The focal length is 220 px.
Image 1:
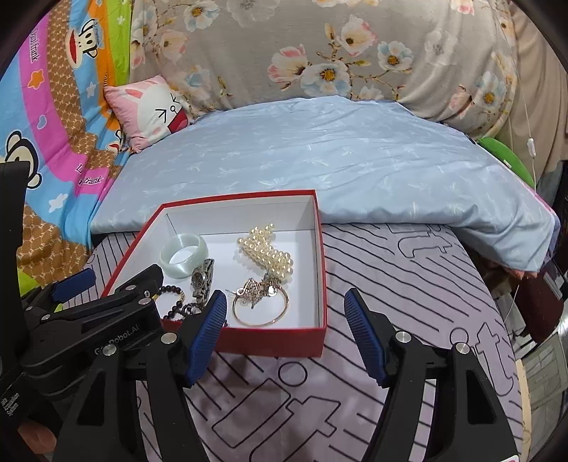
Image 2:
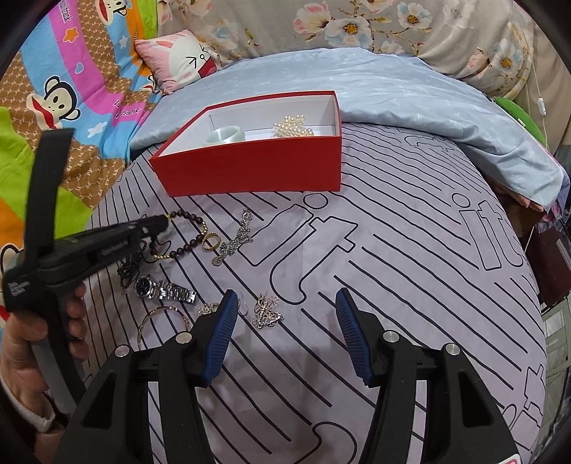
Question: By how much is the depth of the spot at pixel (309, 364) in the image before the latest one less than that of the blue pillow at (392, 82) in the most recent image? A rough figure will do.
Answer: 25 cm

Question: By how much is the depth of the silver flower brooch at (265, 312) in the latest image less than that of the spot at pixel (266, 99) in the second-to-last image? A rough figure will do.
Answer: 71 cm

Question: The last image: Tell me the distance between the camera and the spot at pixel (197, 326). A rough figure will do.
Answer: approx. 9 cm

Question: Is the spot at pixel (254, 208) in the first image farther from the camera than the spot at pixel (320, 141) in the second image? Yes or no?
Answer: yes

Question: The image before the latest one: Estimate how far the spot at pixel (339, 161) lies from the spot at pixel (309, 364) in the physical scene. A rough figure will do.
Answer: approx. 36 cm

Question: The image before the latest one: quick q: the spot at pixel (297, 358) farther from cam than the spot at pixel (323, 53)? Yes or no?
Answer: no

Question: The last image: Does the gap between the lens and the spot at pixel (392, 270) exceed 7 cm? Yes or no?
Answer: yes

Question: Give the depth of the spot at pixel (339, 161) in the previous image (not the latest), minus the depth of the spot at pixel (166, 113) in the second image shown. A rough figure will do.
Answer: -6 cm

